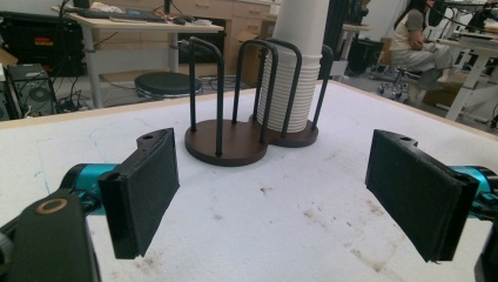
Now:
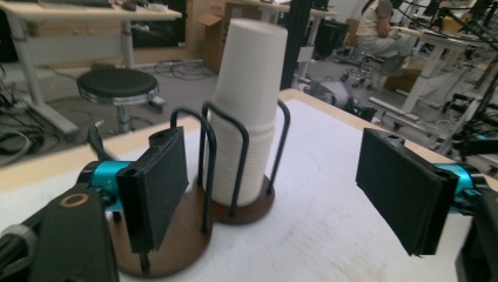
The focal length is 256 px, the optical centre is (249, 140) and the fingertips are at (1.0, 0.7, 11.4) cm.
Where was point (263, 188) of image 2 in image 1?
[308, 126]
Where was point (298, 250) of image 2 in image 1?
[341, 165]
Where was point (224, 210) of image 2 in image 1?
[277, 134]
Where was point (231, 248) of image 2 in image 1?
[284, 158]
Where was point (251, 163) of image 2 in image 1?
[301, 91]
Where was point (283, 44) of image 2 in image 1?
out of view
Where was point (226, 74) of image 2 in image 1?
[284, 16]
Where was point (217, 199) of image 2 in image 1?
[271, 125]
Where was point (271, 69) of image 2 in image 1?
[320, 9]
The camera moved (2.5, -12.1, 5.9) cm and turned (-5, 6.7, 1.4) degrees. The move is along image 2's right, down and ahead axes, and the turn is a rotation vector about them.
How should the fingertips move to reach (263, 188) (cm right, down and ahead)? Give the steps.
Same point in image 1: (308, 126)
Lens distortion: small
Corrected for the turn = (308, 126) rotated by (5, -6.7, -1.4) degrees = (277, 103)
Shift in y = 103 - 188 = -85 px
Pixels from centre = 103 - 140 = -37 px
Depth = (focal length · move down - pixels from centre · move ahead) / shift = (256 · (-12.1) - (-37) · 5.9) / (-85) = (-3097.6 - (-218.3)) / (-85) = -2879.3 / (-85) = 33.9 cm
Right of the camera = (x - centre x) · depth / focal length = (263 - 249) · 33.9 / 256 = 1.9 cm
Down from the camera = (y - centre y) · depth / focal length = (188 - 140) · 33.9 / 256 = 6.4 cm
Offset = (right, down, depth) - fingertips = (1.9, 6.4, 33.9) - (1.0, 0.7, 11.4) = (0.9, 5.7, 22.5) cm
Between the fingers? no
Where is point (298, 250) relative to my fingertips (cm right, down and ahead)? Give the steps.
Same point in image 1: (341, 165)
Lens distortion: small
Corrected for the turn = (341, 165) rotated by (5, -6.7, -1.4) degrees = (308, 140)
Shift in y = 140 - 250 = -110 px
Pixels from centre = 140 - 140 = 0 px
Depth = (focal length · move down - pixels from centre · move ahead) / shift = (256 · (-12.1) - 0 · 5.9) / (-110) = (-3097.6 - 0) / (-110) = -3097.6 / (-110) = 28.2 cm
Right of the camera = (x - centre x) · depth / focal length = (298 - 249) · 28.2 / 256 = 5.4 cm
Down from the camera = (y - centre y) · depth / focal length = (250 - 140) · 28.2 / 256 = 12.1 cm
Offset = (right, down, depth) - fingertips = (5.4, 12.1, 28.2) - (1.0, 0.7, 11.4) = (4.4, 11.4, 16.8) cm
Between the fingers? no
